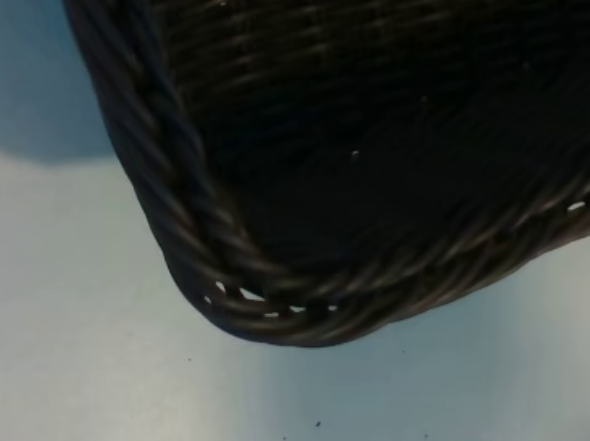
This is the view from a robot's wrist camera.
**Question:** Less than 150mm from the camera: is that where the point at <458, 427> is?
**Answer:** no

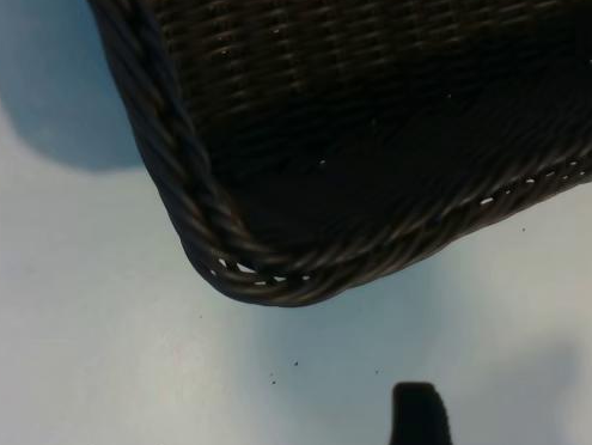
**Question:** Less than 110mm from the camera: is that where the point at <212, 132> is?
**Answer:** no

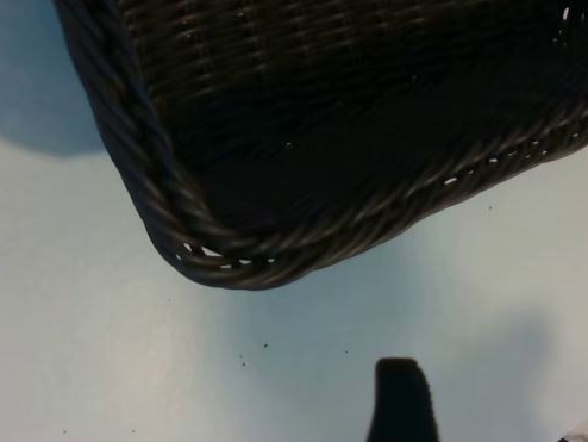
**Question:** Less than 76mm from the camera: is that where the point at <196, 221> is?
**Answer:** no

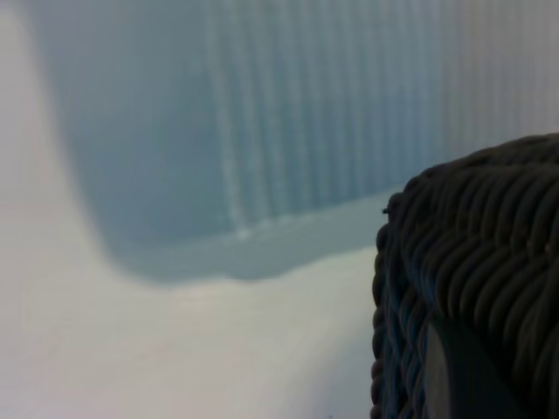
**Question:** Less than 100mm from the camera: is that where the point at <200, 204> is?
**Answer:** no

